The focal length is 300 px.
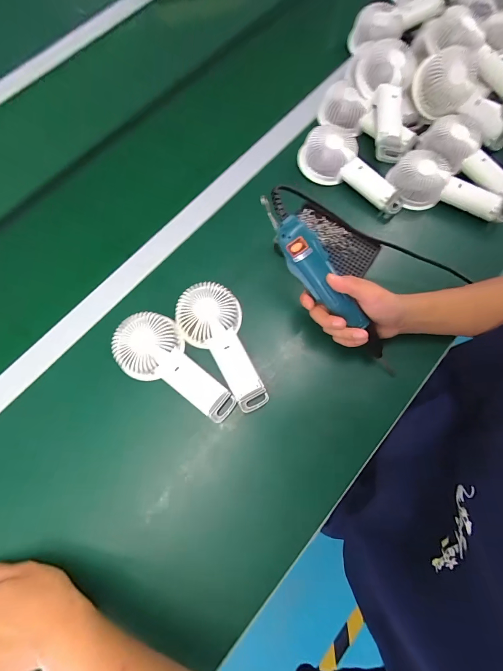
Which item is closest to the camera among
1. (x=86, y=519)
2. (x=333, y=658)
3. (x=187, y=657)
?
(x=187, y=657)

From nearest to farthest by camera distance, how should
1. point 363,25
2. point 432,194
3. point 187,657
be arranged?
point 187,657
point 432,194
point 363,25

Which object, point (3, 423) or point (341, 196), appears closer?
point (3, 423)

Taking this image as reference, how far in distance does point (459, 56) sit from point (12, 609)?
888 millimetres

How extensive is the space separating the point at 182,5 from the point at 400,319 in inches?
31.66

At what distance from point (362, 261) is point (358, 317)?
0.390ft

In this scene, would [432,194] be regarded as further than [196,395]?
Yes

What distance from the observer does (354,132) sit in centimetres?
50.2

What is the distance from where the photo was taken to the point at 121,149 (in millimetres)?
733

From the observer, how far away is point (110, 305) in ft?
1.477

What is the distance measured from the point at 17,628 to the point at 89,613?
0.062 meters

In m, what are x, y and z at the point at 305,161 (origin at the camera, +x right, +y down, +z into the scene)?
(0.086, -0.275, 0.474)

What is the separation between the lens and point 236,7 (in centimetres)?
68.2

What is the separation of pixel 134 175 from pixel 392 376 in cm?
84.2

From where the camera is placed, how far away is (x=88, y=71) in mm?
567

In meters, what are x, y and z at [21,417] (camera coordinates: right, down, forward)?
(-0.297, 0.107, 0.388)

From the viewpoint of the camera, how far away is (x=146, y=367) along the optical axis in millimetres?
382

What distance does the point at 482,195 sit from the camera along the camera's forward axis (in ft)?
1.498

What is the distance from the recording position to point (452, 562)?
9.01 inches

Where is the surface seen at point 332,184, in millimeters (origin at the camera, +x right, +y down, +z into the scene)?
(132, -246, 490)

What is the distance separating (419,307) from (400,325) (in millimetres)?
30

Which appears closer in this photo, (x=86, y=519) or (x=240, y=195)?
(x=86, y=519)

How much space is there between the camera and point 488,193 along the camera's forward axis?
45.3cm
